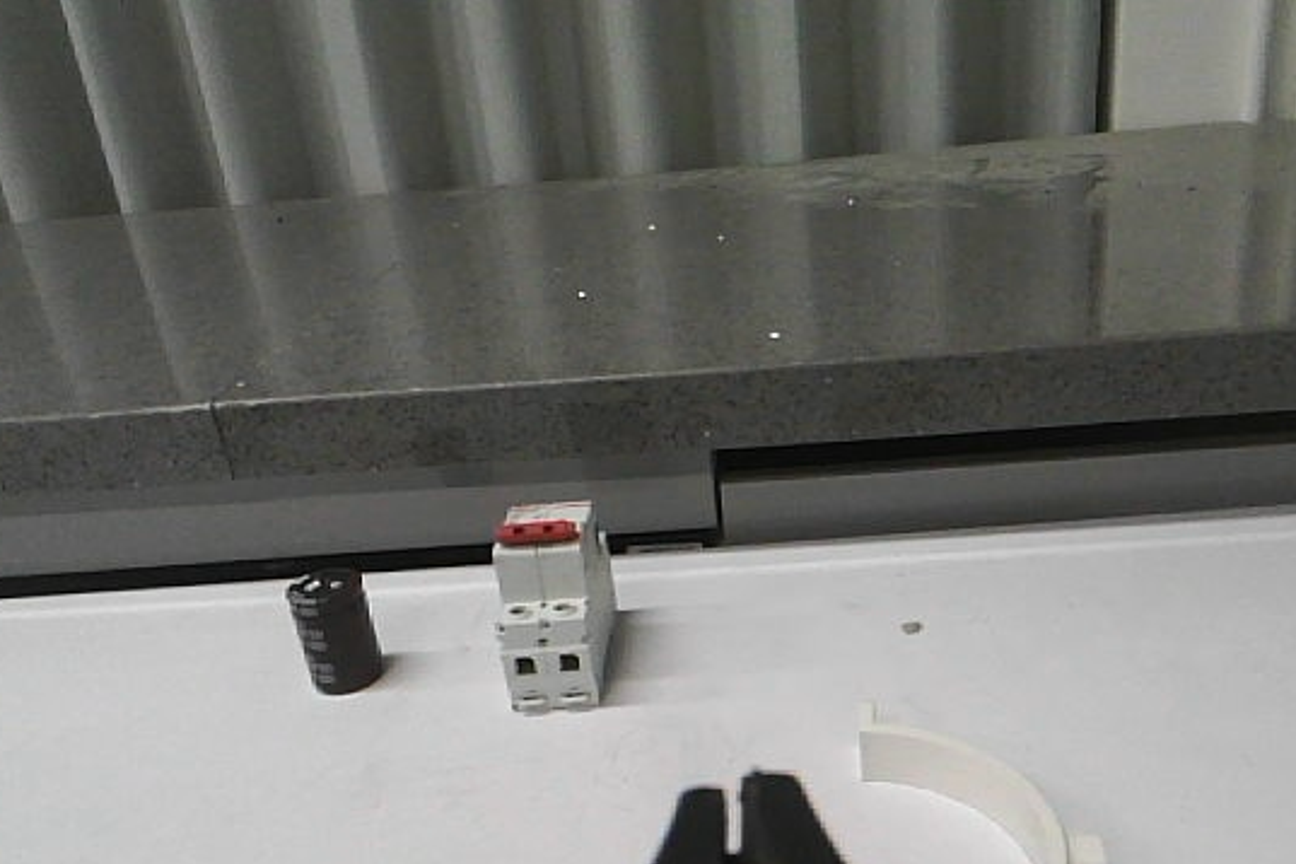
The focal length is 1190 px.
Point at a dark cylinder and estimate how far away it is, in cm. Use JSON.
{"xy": [327, 602], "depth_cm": 48.5}
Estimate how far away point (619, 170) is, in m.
1.09
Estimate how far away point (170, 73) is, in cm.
108.4
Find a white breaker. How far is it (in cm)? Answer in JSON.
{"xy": [551, 546], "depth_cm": 46.4}
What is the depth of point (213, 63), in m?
1.05
